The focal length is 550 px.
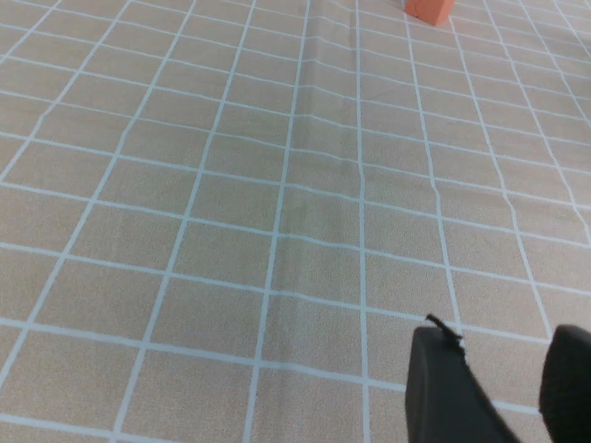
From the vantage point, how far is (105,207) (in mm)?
280

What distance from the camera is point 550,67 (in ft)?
1.835

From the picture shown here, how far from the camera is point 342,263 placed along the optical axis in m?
0.290

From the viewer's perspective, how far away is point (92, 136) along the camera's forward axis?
32.1 centimetres

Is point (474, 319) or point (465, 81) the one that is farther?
point (465, 81)

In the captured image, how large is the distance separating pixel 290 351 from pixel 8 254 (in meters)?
0.133

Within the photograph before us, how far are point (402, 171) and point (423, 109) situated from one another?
0.094 meters

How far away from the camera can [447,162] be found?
1.268 feet

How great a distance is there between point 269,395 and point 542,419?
0.129m

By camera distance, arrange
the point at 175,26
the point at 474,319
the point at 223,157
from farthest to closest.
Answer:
the point at 175,26
the point at 223,157
the point at 474,319

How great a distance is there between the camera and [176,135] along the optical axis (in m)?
0.340

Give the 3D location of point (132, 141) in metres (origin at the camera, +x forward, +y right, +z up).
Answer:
(0.326, -0.096, 0.047)

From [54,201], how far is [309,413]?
162 millimetres

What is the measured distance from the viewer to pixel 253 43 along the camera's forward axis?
45.6 cm

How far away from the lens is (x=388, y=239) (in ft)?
1.026

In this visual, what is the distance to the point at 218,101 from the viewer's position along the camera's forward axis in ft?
1.247

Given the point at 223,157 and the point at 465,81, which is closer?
the point at 223,157

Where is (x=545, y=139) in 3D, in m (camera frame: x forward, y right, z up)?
(0.445, 0.197, 0.065)

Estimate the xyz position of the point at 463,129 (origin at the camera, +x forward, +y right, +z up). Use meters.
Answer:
(0.428, 0.127, 0.070)

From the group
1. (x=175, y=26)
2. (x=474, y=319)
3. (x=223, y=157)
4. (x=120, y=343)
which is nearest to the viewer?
(x=120, y=343)

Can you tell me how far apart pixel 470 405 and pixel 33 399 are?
17.1cm

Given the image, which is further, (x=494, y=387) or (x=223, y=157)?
(x=223, y=157)

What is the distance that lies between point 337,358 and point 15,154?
0.655ft
